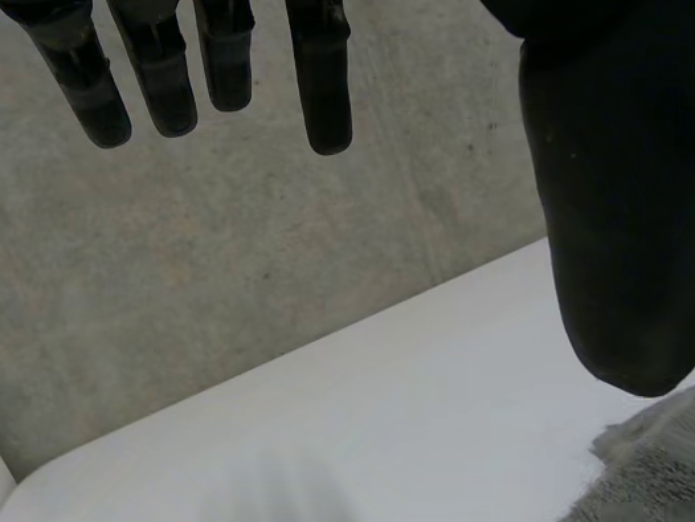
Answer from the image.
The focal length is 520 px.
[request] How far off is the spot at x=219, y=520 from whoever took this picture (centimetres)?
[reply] Approx. 35.9 cm
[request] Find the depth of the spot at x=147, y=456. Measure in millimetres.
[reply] Approx. 500 mm
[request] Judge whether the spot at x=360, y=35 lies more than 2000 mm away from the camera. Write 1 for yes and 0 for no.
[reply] 0
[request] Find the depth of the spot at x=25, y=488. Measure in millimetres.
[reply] Approx. 537 mm
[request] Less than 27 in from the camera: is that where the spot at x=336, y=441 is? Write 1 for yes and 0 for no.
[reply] 1
